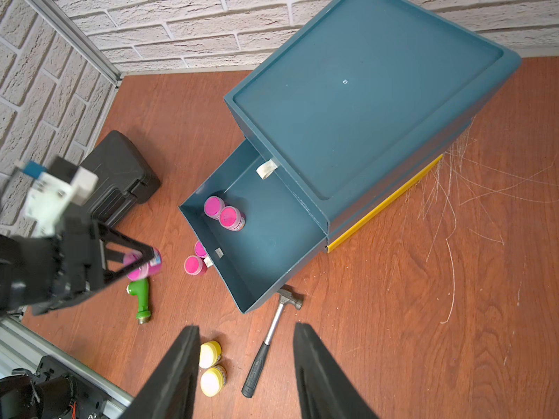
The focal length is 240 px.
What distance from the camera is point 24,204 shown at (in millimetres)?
538

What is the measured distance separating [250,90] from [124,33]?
23.25 inches

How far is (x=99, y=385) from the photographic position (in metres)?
0.424

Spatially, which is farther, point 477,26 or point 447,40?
point 477,26

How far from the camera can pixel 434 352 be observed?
0.357 meters

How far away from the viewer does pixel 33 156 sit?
1.778 feet

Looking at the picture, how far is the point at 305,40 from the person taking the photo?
0.882ft

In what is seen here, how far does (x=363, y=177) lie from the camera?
214 mm

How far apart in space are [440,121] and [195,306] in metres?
0.437

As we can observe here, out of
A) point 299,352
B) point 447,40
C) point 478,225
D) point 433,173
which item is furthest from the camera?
point 433,173

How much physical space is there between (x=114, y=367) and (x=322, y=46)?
616 mm

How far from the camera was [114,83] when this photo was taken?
0.714m

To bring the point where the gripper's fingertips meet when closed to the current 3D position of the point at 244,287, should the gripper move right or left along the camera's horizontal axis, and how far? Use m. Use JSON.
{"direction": "left", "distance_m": 0.044}

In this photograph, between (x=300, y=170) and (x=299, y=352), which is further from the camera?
(x=300, y=170)

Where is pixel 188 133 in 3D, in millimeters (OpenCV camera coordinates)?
(-224, -173, 545)

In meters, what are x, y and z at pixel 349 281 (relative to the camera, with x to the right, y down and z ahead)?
(0.109, 0.107, 0.399)

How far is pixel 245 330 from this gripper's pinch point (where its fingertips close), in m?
0.348

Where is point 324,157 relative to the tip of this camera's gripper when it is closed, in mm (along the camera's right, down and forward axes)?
(53, -94, 132)

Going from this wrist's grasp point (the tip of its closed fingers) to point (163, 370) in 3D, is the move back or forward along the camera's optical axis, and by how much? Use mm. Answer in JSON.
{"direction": "back", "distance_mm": 29}

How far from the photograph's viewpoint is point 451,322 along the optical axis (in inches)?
14.26

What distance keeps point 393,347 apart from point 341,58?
362mm

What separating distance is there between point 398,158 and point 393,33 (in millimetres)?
128

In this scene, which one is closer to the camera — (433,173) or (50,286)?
(50,286)

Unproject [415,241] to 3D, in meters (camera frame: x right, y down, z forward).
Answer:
(0.206, 0.046, 0.396)

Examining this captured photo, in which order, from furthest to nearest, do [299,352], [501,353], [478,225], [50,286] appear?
1. [478,225]
2. [501,353]
3. [50,286]
4. [299,352]

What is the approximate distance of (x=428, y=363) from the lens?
0.354m

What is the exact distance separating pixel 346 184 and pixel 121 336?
518 millimetres
